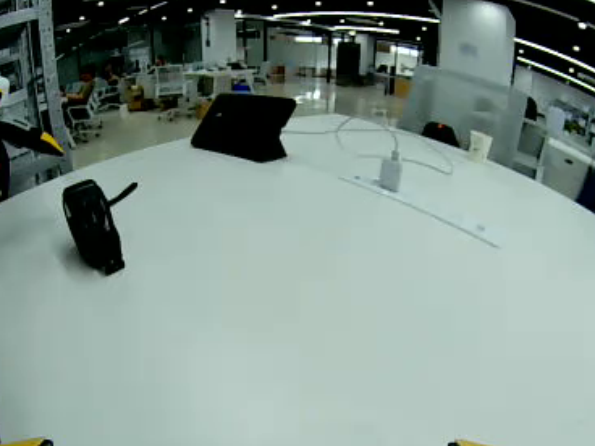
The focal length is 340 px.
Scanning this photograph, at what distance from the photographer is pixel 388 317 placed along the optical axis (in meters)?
0.297

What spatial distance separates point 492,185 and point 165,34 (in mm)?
6089

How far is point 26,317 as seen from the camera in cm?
24.9

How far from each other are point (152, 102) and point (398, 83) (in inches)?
152.11

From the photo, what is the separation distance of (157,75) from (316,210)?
409.4 cm

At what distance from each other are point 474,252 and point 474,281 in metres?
0.070

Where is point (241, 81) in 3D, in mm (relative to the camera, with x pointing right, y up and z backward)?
(-711, 1994, -4464)

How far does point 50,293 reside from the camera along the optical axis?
28.3 cm

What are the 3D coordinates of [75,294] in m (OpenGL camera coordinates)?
(-0.221, -0.066, -0.285)

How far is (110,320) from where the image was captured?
262mm

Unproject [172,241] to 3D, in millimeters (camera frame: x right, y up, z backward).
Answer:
(-146, -20, -381)

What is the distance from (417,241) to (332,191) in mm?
168

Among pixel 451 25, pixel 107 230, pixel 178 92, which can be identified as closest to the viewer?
pixel 107 230

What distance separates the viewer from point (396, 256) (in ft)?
1.279

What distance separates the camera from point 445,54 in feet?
15.033

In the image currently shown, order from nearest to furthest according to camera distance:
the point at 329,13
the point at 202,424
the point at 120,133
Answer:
the point at 202,424, the point at 120,133, the point at 329,13

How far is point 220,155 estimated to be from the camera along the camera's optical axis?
67.3 centimetres

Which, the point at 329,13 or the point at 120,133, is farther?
the point at 329,13

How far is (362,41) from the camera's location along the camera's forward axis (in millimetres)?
5475

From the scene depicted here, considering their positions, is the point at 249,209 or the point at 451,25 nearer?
the point at 249,209

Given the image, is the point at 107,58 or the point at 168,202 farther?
the point at 107,58

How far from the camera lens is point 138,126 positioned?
3513 mm

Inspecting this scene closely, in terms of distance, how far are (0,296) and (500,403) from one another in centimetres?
50.7
